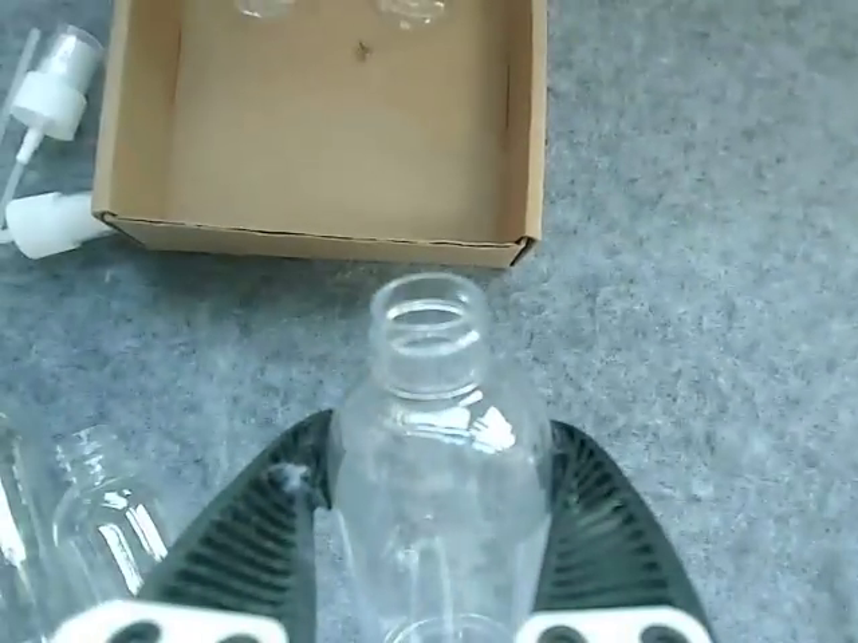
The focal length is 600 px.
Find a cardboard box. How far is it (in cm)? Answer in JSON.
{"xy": [326, 133], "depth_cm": 25.4}
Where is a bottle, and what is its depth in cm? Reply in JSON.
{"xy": [111, 532], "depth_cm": 22.7}
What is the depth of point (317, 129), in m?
0.25
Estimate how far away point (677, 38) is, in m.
0.27
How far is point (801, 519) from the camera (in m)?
0.24
